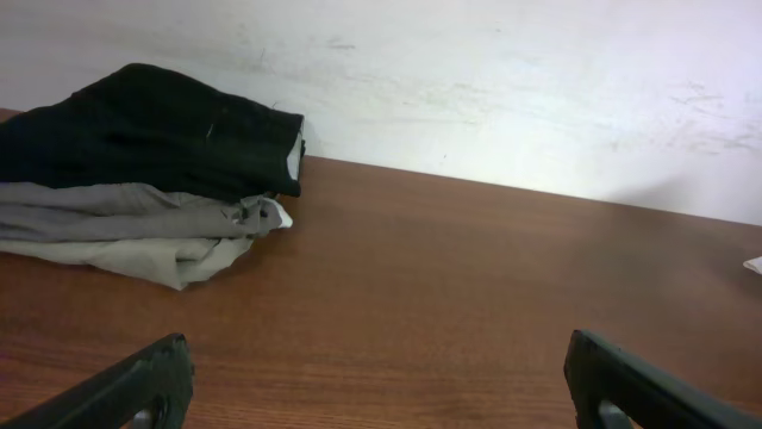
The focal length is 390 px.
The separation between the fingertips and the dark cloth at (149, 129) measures 38.8 cm.
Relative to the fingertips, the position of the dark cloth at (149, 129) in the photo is higher.
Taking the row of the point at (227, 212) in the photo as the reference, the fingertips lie below it.
